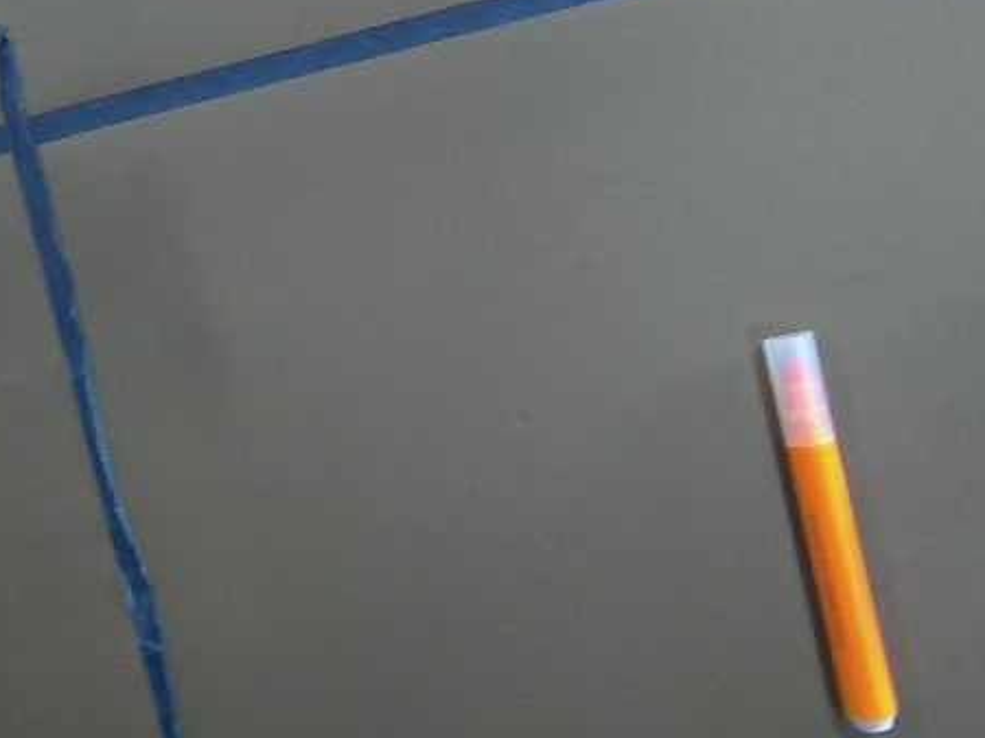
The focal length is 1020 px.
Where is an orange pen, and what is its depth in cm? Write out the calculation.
Location: (832, 552)
Edges: (786, 336), (874, 732)
Apparent size = sqrt((874 - 786)^2 + (732 - 336)^2) = 406 px
Physical size: about 13.2 cm
Distance from the camera = focal length * physical size / apparent size = 1020 * 13.2 / 406 = 33.2 cm
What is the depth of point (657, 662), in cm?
34.3
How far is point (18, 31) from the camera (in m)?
0.35
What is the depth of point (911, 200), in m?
0.34
